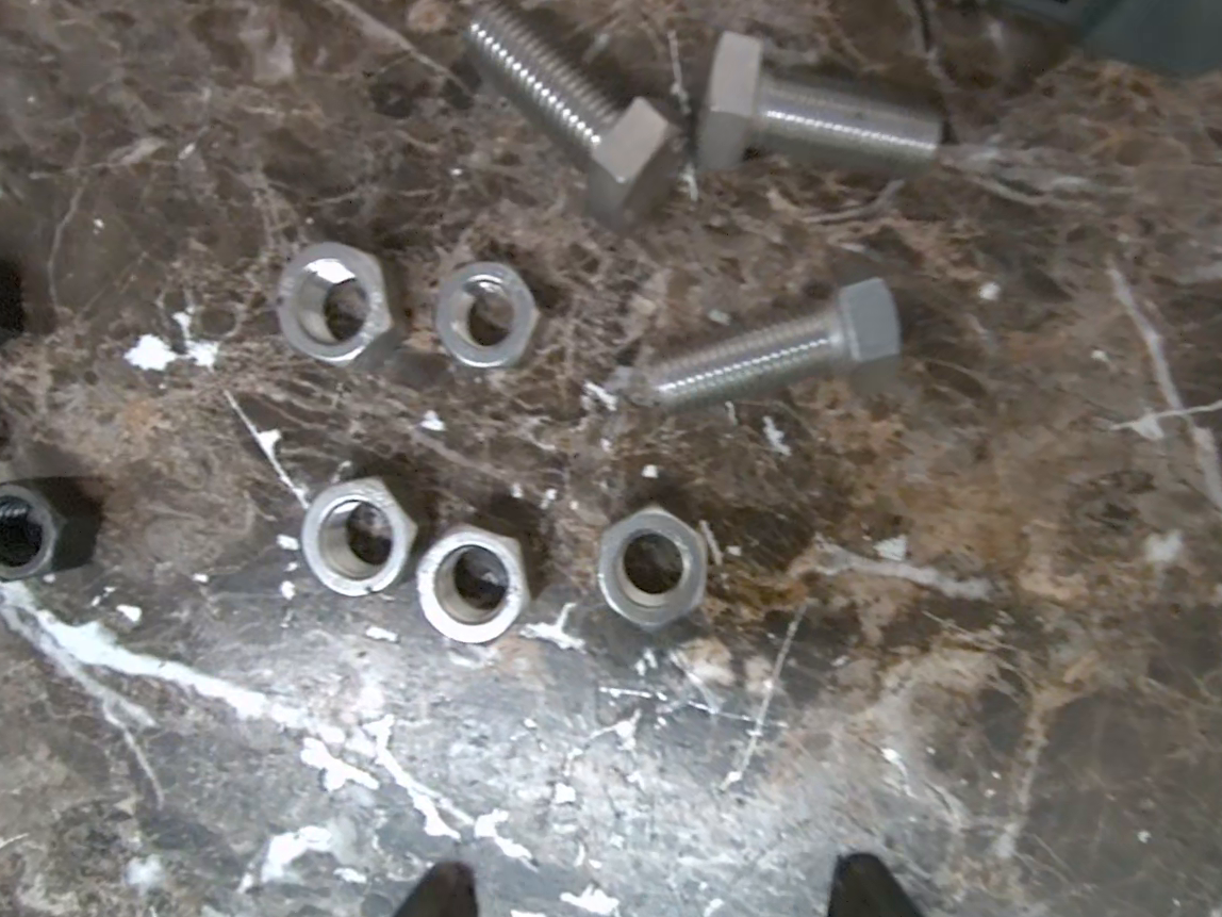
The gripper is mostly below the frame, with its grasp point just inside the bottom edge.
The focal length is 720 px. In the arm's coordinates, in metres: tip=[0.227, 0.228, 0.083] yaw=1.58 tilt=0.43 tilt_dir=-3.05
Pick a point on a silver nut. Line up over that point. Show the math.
Silver nut: at (653, 589)
Spot straight below the gripper: (668, 709)
Gap right in the picture ≈ -0.004 m
Gap up in the picture ≈ 0.026 m
Picture right, in the arm's axes = (cos(yaw), sin(yaw)) = (cos(1.58), sin(1.58)) = (-0.009, 1.000)
Picture up, in the arm's axes = (-sin(yaw), cos(yaw)) = (-1.000, -0.009)
Move = gap right · picture right + gap up · picture up = -0.004 · (-0.009, 1.000) + 0.026 · (-1.000, -0.009) = (-0.026, -0.004) m
Goal = tip + move = (0.227, 0.228) + (-0.026, -0.004) = (0.201, 0.224) m
Distance to move = √((-0.026)² + (-0.004)²) = 0.026 m
Already lined up (within 0.02 m)? 0.026 ≥ 0.02, so no
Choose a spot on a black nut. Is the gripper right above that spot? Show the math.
Black nut: at (35, 518)
Spot straight below the gripper: (668, 709)
Gap right in the picture ≈ -0.150 m
Gap up in the picture ≈ 0.040 m
Picture right, in the arm's axes = (cos(yaw), sin(yaw)) = (cos(1.58), sin(1.58)) = (-0.009, 1.000)
Picture up, in the arm's axes = (-sin(yaw), cos(yaw)) = (-1.000, -0.009)
Move = gap right · picture right + gap up · picture up = -0.150 · (-0.009, 1.000) + 0.040 · (-1.000, -0.009) = (-0.039, -0.150) m
Goal = tip + move = (0.227, 0.228) + (-0.039, -0.150) = (0.188, 0.078) m
Distance to move = √((-0.039)² + (-0.150)²) = 0.155 m
Lined up (within 0.02 m)? 0.155 ≥ 0.02, so no
